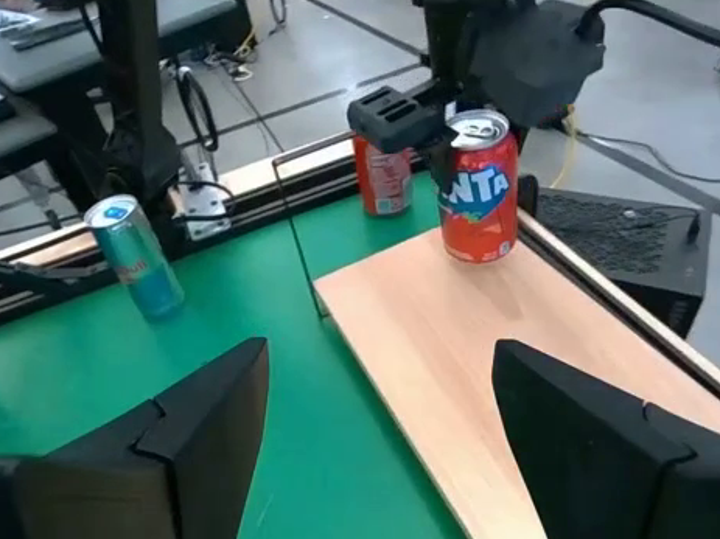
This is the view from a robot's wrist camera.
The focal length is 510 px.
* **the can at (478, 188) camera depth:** 0.40 m
